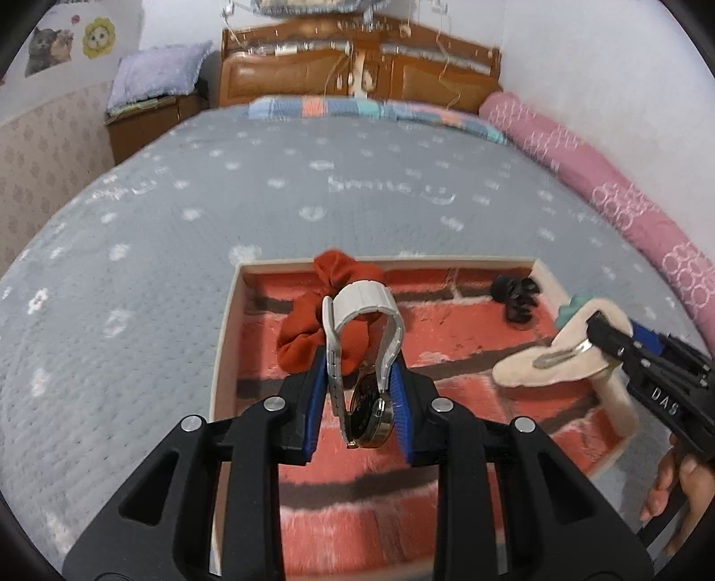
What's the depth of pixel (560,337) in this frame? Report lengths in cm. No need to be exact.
around 17 centimetres
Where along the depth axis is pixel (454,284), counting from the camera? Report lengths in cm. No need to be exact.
around 28 centimetres
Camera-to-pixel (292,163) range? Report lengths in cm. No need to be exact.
around 54 centimetres
